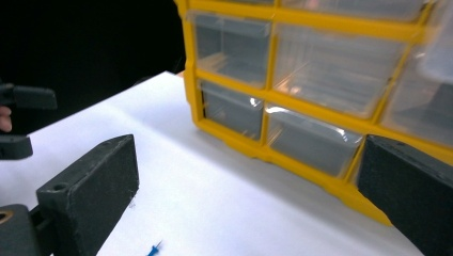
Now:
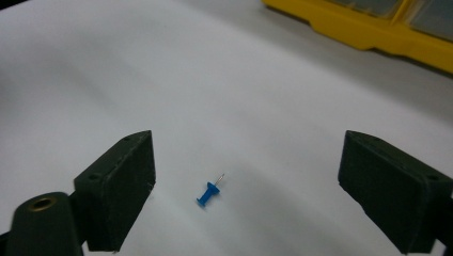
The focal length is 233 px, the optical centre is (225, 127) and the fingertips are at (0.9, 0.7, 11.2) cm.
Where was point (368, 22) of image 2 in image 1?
[250, 144]
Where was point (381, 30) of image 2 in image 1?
[256, 149]
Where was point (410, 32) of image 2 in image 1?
[271, 150]
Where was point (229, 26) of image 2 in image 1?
[176, 143]
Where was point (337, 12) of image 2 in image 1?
[235, 138]
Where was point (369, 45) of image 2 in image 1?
[254, 155]
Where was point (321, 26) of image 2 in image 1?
[229, 143]
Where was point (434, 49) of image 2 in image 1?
[281, 160]
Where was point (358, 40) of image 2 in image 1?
[248, 152]
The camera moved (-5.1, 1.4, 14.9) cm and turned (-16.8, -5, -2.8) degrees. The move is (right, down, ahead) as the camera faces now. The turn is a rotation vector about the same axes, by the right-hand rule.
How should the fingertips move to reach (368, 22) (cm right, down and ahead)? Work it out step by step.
Match in image 1: (250, 144)
Lens distortion: small
Without the rotation = (250, 144) rotated by (16.8, 5, 2.8) degrees = (273, 76)
Shift in x = 273 - 368 = -95 px
Pixels from centre = 273 - 225 = 48 px
Depth = (focal length * move right - pixels from centre * move ahead) / shift = (233 * (-5.1) - 48 * 14.9) / (-95) = (-1188.3 - 715.2) / (-95) = -1903.5 / (-95) = 20.0 cm
Right of the camera = (x - centre x) * depth / focal length = (368 - 225) * 20.0 / 233 = 12.3 cm
Down from the camera = (y - centre y) * depth / focal length = (22 - 127) * 20.0 / 233 = -9.0 cm
From the fingertips = (right, down, depth) - fingertips = (12.3, -9.0, 20.0) - (0.9, 0.7, 11.2) = (11.4, -9.7, 8.8) cm
Would closing now pinch that exact spot? no
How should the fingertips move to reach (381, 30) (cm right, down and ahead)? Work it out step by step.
Match in image 1: (256, 149)
Lens distortion: small
Without the rotation = (256, 149) rotated by (16.8, 5, 2.8) degrees = (278, 82)
Shift in x = 278 - 381 = -103 px
Pixels from centre = 278 - 225 = 53 px
Depth = (focal length * move right - pixels from centre * move ahead) / shift = (233 * (-5.1) - 53 * 14.9) / (-103) = (-1188.3 - 789.7) / (-103) = -1978 / (-103) = 19.2 cm
Right of the camera ≈ 13.0 cm
Down from the camera ≈ -8.1 cm
From the fingertips = (right, down, depth) - fingertips = (13.0, -8.1, 19.2) - (0.9, 0.7, 11.2) = (12.1, -8.8, 8.0) cm
Would closing now pinch that exact spot? no
